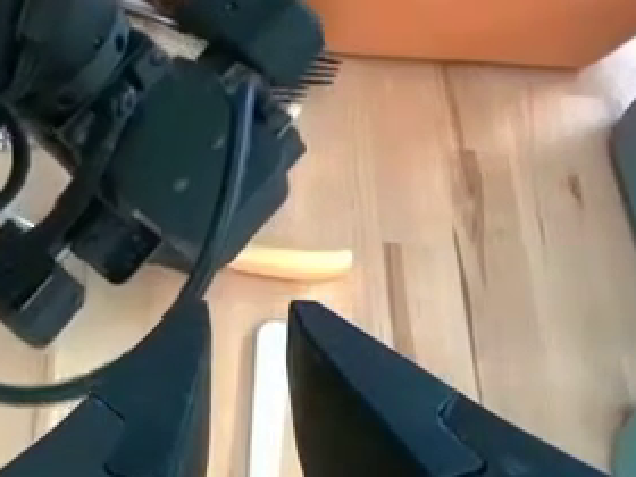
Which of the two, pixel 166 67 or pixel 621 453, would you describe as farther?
pixel 621 453

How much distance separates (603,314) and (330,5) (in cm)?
23.4

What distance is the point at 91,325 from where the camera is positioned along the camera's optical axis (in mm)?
368

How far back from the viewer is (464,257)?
444 mm

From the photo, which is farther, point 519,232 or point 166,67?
point 519,232

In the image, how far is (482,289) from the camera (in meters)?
0.439

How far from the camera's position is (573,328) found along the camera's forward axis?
44.5cm

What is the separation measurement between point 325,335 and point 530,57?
438mm

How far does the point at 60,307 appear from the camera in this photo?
11.16 inches

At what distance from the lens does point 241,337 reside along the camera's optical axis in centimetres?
38.9

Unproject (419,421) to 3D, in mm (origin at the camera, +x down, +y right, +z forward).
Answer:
(17, 9, 74)

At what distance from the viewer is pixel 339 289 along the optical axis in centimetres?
41.5

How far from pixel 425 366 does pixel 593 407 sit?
0.308ft

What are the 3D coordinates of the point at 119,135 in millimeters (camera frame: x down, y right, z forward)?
(-37, -71, 257)

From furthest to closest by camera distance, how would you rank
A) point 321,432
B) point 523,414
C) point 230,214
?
point 523,414 > point 230,214 > point 321,432

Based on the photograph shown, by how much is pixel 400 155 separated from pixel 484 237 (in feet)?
0.224

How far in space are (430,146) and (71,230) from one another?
25.0 cm

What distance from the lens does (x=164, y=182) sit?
0.254 m

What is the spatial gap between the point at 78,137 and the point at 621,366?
330 mm

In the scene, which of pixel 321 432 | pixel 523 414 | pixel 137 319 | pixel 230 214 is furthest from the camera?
pixel 523 414

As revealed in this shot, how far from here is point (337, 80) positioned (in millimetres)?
470

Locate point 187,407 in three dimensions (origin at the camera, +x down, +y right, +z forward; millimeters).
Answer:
(17, -13, 72)
